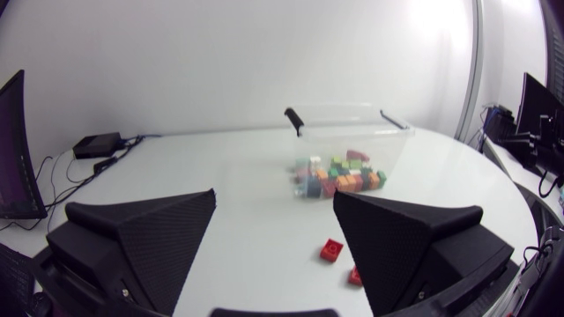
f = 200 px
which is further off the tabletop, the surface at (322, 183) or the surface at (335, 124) surface at (335, 124)
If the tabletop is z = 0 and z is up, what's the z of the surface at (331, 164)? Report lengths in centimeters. 10.6
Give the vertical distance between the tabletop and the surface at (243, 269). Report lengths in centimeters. 0.0
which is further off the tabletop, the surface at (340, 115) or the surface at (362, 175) surface at (340, 115)
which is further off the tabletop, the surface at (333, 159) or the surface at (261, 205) surface at (333, 159)
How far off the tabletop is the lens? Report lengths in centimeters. 32.5
